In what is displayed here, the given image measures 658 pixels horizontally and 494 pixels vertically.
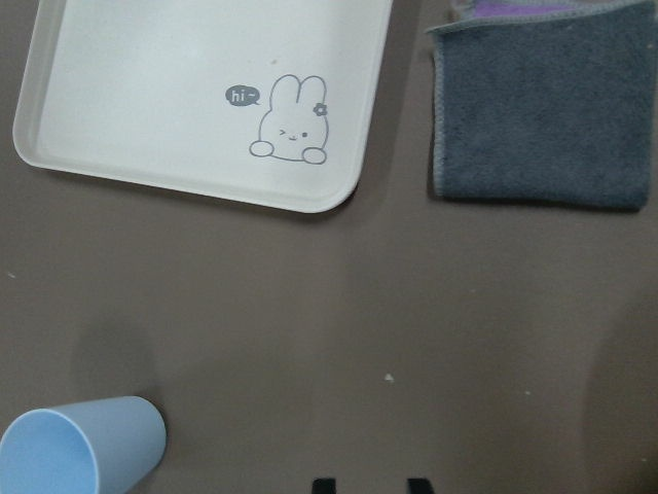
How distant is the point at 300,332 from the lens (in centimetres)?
33.1

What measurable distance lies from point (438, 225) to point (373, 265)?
50 millimetres

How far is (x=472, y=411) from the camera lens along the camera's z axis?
29.5 cm

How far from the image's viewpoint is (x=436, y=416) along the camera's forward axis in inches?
11.86

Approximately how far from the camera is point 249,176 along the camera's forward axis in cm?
35.0

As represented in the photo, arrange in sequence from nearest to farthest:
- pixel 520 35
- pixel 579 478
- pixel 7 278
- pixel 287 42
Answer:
pixel 579 478 < pixel 520 35 < pixel 287 42 < pixel 7 278

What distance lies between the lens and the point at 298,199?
1.103 feet

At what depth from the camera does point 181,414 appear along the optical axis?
0.35 meters

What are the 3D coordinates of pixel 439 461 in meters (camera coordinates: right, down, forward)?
(0.069, 0.136, 0.298)

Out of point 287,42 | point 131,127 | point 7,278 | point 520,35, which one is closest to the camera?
point 520,35

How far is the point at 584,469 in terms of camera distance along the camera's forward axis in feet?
0.90

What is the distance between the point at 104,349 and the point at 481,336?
28.5cm

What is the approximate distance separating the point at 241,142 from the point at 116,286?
0.497ft

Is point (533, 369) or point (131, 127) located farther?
point (131, 127)

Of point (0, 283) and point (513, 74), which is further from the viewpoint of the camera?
point (0, 283)

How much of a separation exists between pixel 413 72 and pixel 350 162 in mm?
74

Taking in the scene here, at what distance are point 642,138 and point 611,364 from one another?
13.2 centimetres

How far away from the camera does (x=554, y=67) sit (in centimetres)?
28.9

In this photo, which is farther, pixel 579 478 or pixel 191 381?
pixel 191 381

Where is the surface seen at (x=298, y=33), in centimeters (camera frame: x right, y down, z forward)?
(-2.3, -15.5, 34.8)

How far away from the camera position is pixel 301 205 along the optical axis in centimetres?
33.1

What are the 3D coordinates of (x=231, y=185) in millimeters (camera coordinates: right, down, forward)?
(-73, -44, 352)

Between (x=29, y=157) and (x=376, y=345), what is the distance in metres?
0.33
